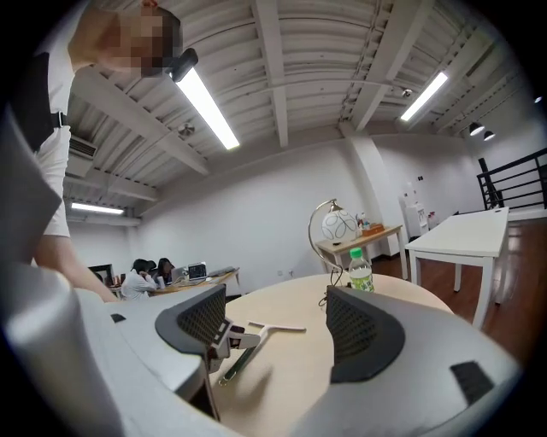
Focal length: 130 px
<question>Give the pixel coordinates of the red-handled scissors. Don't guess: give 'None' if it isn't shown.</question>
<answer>None</answer>
